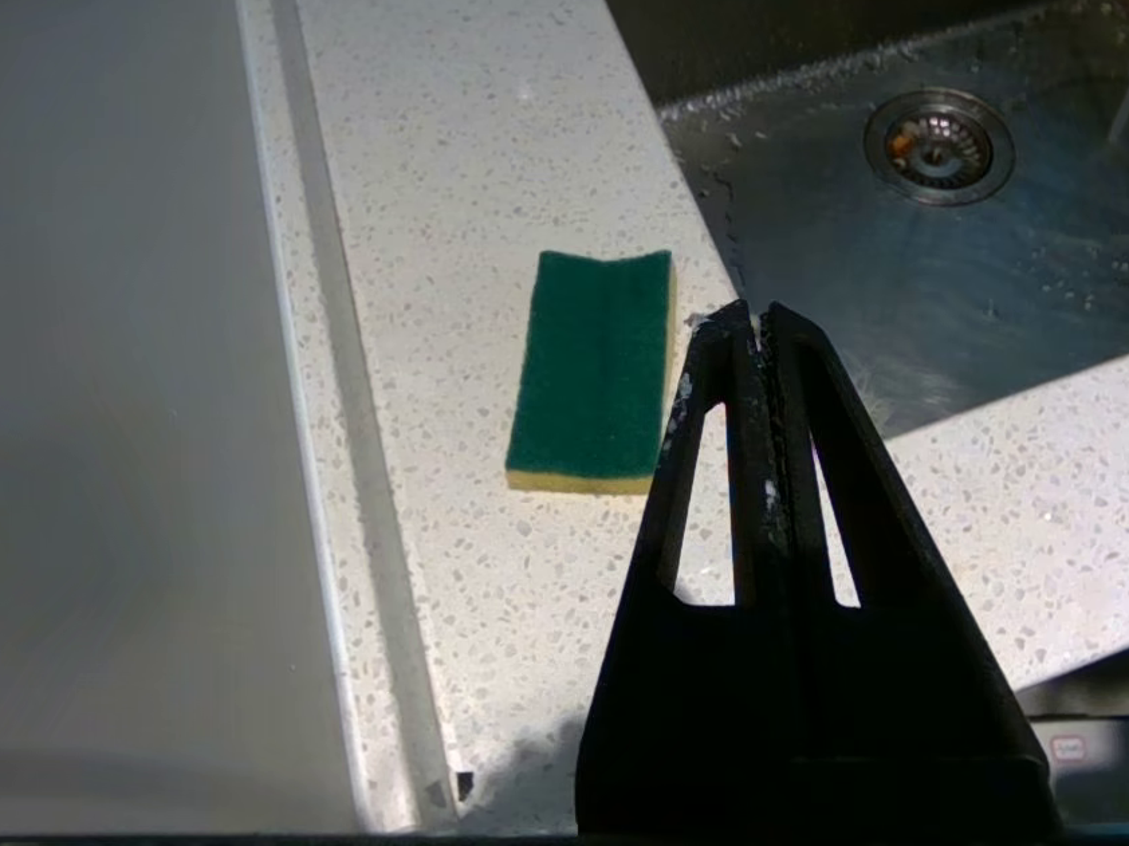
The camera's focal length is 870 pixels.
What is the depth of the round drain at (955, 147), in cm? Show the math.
Physical size ≈ 11.8 cm
Opposite edges: (865, 147), (1013, 147)
Size in the image = 1013 - 865 = 148 px
Distance from the camera = focal length * physical size / size in the image = 870 * 11.8 / 148 = 69.4 cm
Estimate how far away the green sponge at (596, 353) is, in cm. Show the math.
Physical size ≈ 9.1 cm
Opposite edges: (577, 491), (610, 262)
Size in the image = sqrt((610 - 577)^2 + (491 - 262)^2) = 231 px
Distance from the camera = focal length * physical size / size in the image = 870 * 9.1 / 231 = 34.3 cm
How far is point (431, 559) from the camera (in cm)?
30.8
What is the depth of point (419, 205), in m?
0.382
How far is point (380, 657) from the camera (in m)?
0.255
